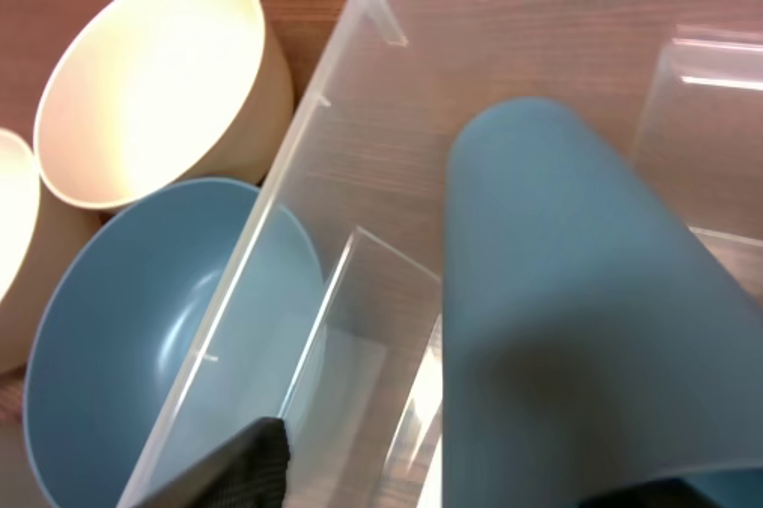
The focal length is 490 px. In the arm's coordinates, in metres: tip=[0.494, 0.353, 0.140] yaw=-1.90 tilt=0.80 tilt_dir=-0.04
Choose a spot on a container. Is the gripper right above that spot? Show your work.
Container: at (3, 218)
Where the gripper would land: (512, 441)
Error right in the picture ≈ -0.382 m
Error up in the picture ≈ 0.159 m
Picture right, in the arm's axes = (cos(yaw), sin(yaw)) = (cos(-1.90), sin(-1.90)) = (-0.323, -0.946)
Picture up, in the arm's axes = (-sin(yaw), cos(yaw)) = (0.946, -0.323)
Move = error right * picture right + error up * picture up = -0.382 * (-0.323, -0.946) + 0.159 * (0.946, -0.323) = (0.274, 0.310) m
New position = tip + move = (0.494, 0.353) + (0.274, 0.310) = (0.768, 0.663) m
Length of the move = sqrt(0.274^2 + 0.310^2) = 0.414 m
Lined up (within 0.02 m)? 0.414 >= 0.02, so no
